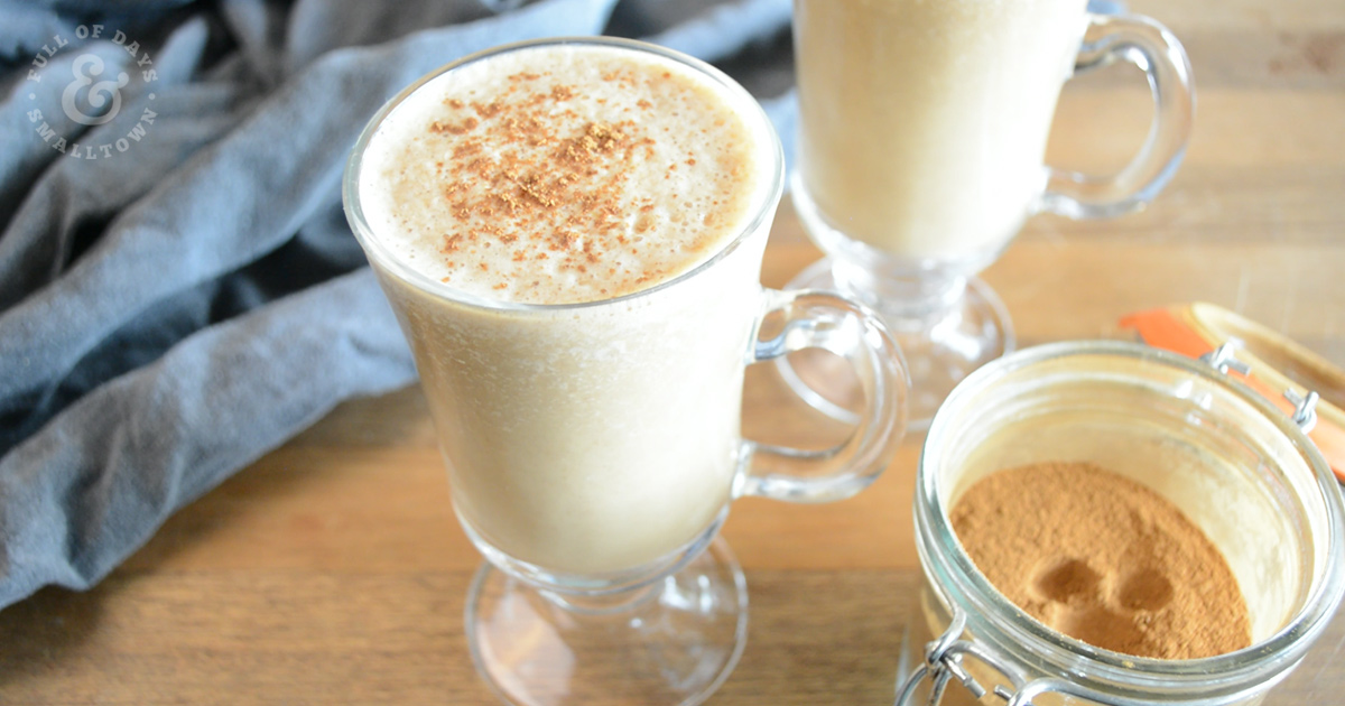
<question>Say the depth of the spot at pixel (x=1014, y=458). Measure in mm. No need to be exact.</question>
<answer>321</answer>
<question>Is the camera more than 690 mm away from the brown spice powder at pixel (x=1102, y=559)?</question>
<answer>No.</answer>
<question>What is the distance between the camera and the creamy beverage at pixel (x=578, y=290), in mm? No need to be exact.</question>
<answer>265</answer>
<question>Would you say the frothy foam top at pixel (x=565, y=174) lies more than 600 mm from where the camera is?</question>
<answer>No.</answer>
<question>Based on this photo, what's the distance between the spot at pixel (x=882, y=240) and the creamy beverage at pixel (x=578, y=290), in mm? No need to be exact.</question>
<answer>130</answer>
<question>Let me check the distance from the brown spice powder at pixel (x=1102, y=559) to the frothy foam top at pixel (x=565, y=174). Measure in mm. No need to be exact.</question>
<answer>126</answer>
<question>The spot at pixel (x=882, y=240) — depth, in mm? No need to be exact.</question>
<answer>375</answer>
